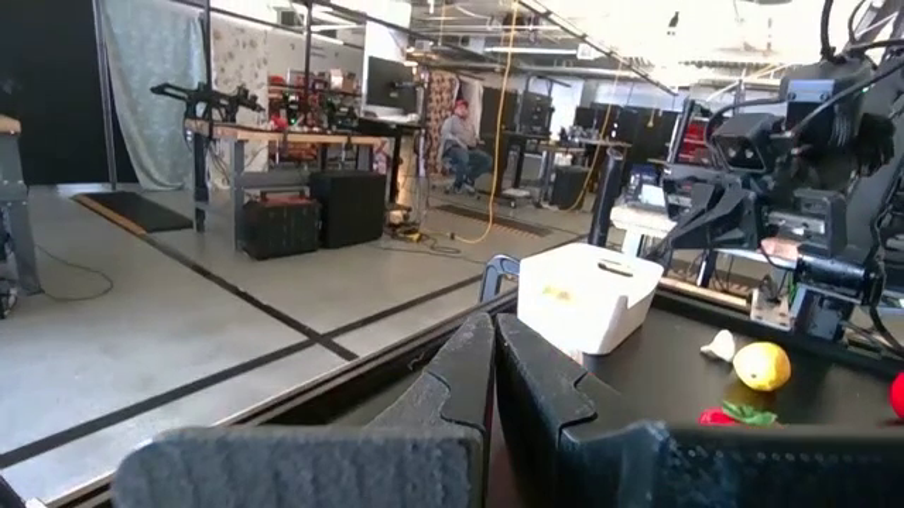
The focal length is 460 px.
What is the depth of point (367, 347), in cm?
223.8
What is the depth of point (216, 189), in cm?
413.1
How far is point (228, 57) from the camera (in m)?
4.014
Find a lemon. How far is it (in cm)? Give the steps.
Location: (760, 361)
Opposite edges: (762, 342), (762, 390)
Size in the image = 390 - 342 = 48 px
Actual size ≈ 5.2 cm
Distance = focal length · actual size / size in the image = 460 · 5.2 / 48 = 49.8 cm
